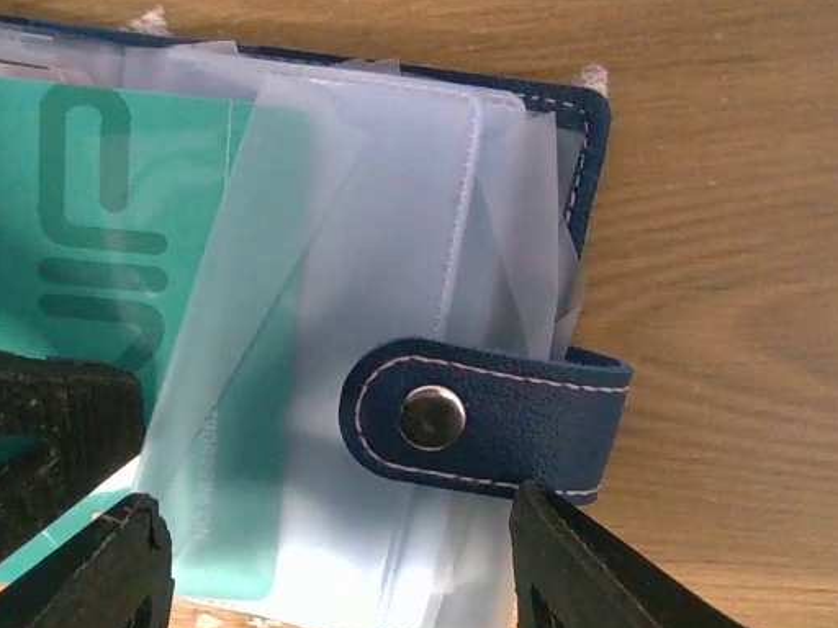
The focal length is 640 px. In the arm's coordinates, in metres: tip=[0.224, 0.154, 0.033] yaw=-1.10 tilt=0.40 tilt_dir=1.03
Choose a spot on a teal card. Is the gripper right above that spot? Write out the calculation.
Teal card: at (90, 185)
Going straight down, the gripper lands at: (355, 501)
Gap right in the picture ≈ -0.039 m
Gap up in the picture ≈ 0.053 m
Picture right, in the arm's axes = (cos(yaw), sin(yaw)) = (cos(-1.10), sin(-1.10)) = (0.454, -0.891)
Picture up, in the arm's axes = (-sin(yaw), cos(yaw)) = (0.891, 0.454)
Move = gap right × picture right + gap up × picture up = -0.039 × (0.454, -0.891) + 0.053 × (0.891, 0.454) = (0.030, 0.059) m
Goal = tip + move = (0.224, 0.154) + (0.030, 0.059) = (0.254, 0.213) m
Distance to move = √(0.030² + 0.059²) = 0.066 m
Lined up (within 0.02 m)? 0.066 ≥ 0.02, so no
